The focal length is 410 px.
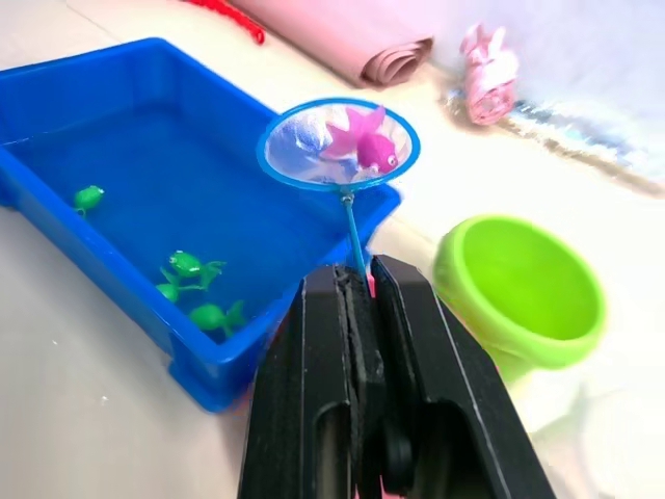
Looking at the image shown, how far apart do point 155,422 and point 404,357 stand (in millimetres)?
251

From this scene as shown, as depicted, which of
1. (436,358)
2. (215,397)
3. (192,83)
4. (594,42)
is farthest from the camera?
(594,42)

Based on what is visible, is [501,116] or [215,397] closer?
[215,397]

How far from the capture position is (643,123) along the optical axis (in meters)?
0.605

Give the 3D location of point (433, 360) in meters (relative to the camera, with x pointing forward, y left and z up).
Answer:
(0.060, -0.015, -0.017)

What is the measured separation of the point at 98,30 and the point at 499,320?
0.620m

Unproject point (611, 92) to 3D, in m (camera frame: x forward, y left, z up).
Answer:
(0.606, -0.420, 0.232)

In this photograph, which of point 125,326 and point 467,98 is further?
point 467,98

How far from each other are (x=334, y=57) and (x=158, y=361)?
0.498m

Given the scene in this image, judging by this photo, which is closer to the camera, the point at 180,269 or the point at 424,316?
the point at 424,316

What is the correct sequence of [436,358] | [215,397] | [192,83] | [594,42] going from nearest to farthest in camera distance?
[436,358] → [215,397] → [192,83] → [594,42]

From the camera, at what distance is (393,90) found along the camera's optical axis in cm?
62.9

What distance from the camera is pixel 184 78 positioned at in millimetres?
401

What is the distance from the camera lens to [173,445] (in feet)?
0.827

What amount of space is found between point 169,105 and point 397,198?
0.878 ft

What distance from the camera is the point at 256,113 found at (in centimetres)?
36.3

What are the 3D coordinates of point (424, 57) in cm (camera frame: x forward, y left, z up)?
(68.7, -15.6, 31.9)

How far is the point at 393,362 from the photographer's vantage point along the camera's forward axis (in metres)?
0.065

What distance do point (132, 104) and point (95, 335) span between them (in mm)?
232

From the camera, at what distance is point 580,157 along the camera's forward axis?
0.611 meters

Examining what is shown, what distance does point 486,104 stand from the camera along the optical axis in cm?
58.1

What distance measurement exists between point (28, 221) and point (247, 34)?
467 millimetres

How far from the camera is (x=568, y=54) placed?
61.0 centimetres
